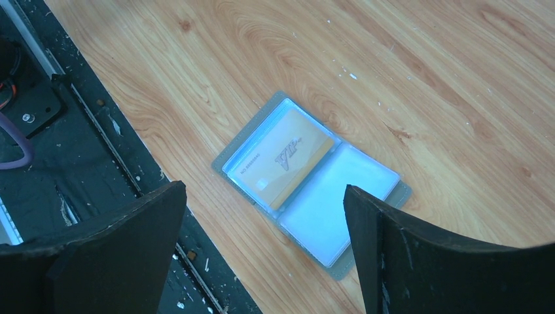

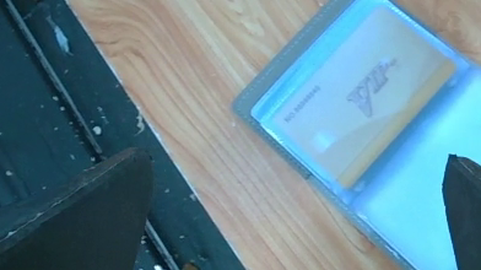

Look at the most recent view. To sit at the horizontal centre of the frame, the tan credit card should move left.
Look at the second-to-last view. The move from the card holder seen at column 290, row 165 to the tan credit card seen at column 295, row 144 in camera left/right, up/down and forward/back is 0.5 centimetres to the right, 2.0 centimetres up and 0.4 centimetres forward.
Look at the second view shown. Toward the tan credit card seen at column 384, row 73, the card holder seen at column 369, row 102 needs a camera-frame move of 0.8 centimetres to the right, 1.5 centimetres up and 0.3 centimetres forward.
